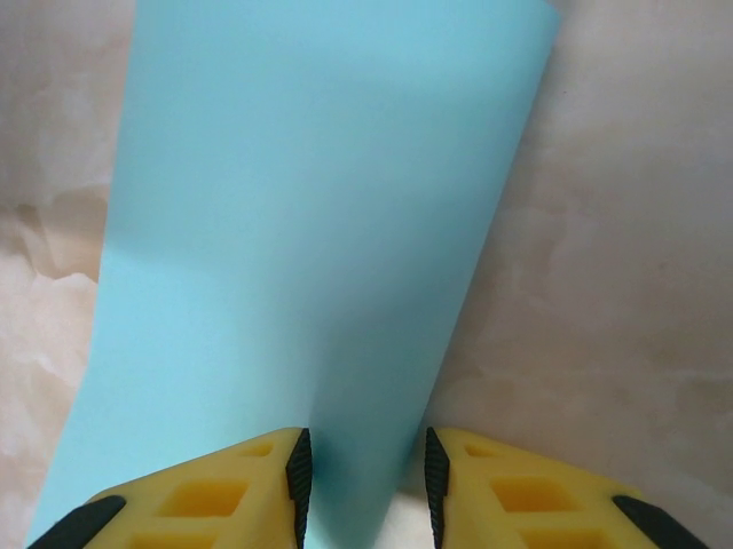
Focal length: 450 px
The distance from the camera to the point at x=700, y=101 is 7 cm.
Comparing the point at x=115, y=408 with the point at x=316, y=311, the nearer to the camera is the point at x=316, y=311.
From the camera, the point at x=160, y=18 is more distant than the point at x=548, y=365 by 2 cm.
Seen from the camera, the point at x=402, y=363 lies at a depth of 9 cm.
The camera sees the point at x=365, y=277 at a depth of 9 cm.
